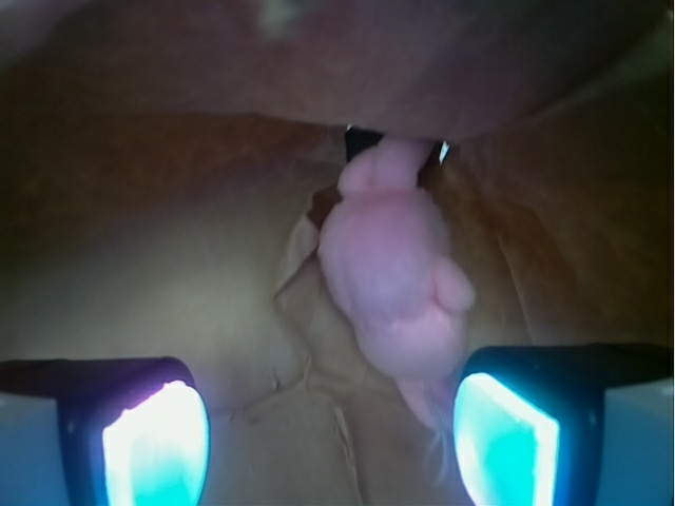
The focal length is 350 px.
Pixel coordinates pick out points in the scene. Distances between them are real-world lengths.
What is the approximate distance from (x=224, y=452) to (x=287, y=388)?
0.03 metres

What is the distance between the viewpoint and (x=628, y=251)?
0.07 meters

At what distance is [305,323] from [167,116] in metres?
0.08

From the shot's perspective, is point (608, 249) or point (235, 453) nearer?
point (608, 249)

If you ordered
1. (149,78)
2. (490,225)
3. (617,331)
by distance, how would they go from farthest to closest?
(490,225), (617,331), (149,78)

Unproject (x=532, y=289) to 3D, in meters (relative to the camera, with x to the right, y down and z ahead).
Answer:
(0.069, 0.010, 0.111)

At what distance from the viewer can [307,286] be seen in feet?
0.41

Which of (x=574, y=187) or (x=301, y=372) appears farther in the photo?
(x=301, y=372)

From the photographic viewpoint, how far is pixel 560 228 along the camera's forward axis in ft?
0.29

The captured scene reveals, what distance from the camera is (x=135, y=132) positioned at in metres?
0.10

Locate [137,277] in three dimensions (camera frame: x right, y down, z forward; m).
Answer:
(-0.063, 0.007, 0.119)

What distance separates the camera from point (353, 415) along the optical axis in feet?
0.41

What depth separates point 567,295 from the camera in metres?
0.10

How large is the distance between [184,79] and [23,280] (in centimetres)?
9.4

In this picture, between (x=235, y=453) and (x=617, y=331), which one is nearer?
(x=617, y=331)

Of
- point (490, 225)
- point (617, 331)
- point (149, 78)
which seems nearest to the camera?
point (149, 78)

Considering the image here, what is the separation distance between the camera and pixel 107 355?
0.11 metres

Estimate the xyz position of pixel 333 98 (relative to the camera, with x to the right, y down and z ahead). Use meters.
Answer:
(0.003, -0.030, 0.065)

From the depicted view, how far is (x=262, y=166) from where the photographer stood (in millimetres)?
126

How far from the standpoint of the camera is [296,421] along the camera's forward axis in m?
0.12

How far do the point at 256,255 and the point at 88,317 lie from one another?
0.06 m
